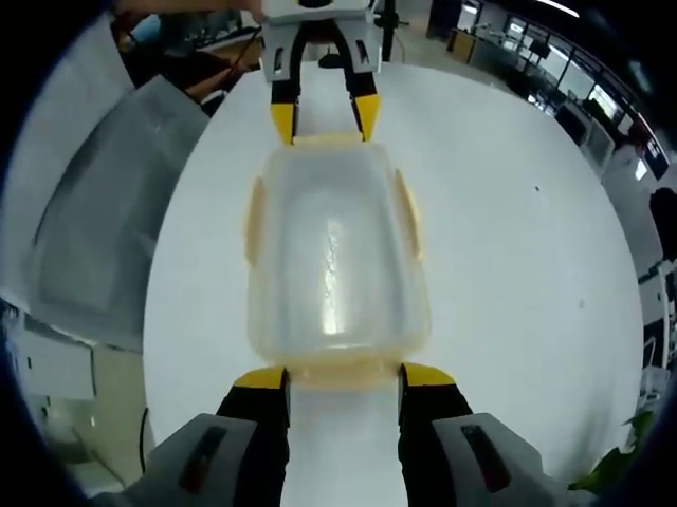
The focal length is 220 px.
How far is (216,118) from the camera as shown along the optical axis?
1.063ft

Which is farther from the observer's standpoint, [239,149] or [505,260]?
[239,149]

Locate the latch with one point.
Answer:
[343,372]

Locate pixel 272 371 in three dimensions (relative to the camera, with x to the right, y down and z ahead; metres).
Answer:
(-0.033, 0.053, 0.094)

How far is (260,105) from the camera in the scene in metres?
0.332

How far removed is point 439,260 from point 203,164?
0.348 m

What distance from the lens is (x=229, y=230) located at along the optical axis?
0.225 meters

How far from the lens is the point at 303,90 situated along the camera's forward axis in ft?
1.155

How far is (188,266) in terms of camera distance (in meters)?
0.209

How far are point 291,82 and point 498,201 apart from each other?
0.289m

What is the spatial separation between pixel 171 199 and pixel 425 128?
407mm

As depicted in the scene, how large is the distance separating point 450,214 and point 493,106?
1.552 feet

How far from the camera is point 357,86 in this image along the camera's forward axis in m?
0.148

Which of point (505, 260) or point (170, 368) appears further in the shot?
point (505, 260)

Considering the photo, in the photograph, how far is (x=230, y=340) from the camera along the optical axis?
182 mm

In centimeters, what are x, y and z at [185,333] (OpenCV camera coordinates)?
(-16.2, 7.6, 18.2)

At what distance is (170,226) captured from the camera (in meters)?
0.229

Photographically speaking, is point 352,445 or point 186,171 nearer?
point 352,445
